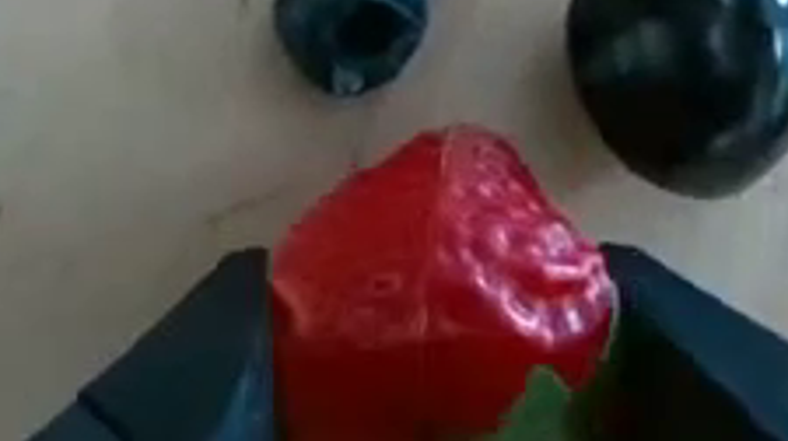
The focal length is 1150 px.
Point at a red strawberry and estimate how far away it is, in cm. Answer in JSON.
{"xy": [439, 278], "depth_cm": 8.8}
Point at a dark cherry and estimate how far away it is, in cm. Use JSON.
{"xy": [688, 19], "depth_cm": 9.7}
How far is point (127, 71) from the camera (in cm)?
10.5
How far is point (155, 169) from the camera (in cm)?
10.4
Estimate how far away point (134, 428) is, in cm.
7.1
